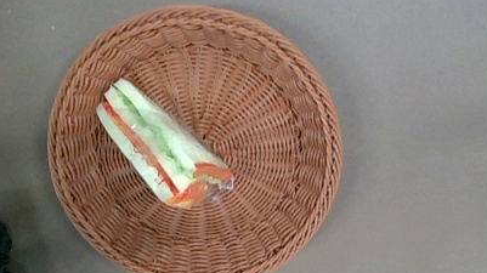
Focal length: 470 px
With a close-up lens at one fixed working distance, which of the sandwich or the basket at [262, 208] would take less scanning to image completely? the sandwich
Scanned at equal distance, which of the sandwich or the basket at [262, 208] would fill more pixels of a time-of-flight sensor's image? the basket
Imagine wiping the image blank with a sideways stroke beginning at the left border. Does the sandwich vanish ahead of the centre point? yes
